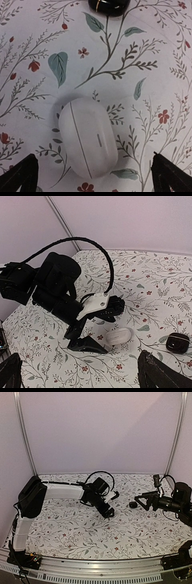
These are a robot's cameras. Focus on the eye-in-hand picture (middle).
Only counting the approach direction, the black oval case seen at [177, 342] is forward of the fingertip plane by 0.091 meters.
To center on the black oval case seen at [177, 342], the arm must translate right.
